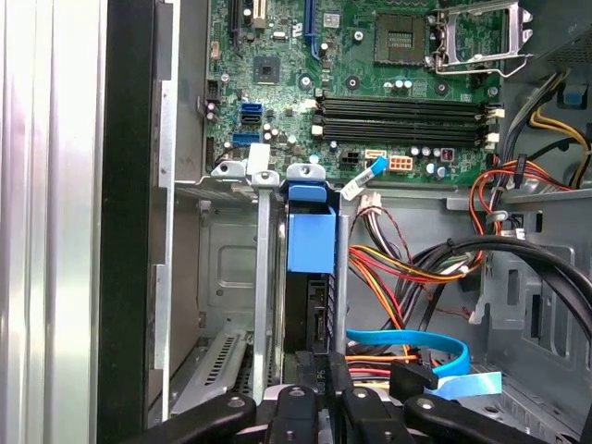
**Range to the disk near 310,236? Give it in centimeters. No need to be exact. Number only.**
16

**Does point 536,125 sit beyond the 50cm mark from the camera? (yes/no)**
No

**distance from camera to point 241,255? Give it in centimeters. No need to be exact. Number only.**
32

